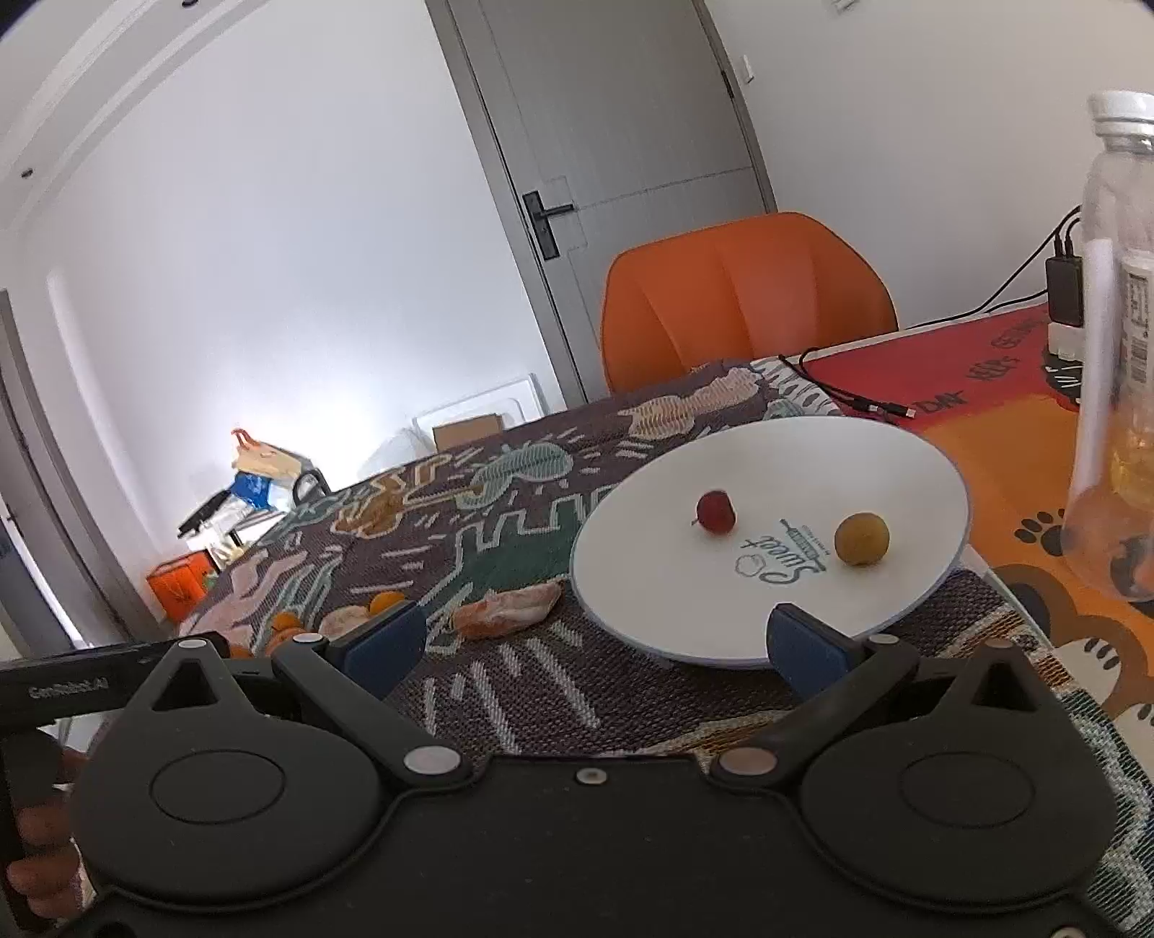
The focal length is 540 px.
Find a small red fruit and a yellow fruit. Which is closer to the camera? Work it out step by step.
Small red fruit: at (715, 509), depth ≈ 30.5 cm
Yellow fruit: at (863, 535), depth ≈ 23.4 cm
Depths: 23.4 < 30.5
Closer: yellow fruit
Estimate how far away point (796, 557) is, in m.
0.27
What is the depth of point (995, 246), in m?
0.67
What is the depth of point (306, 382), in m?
1.81
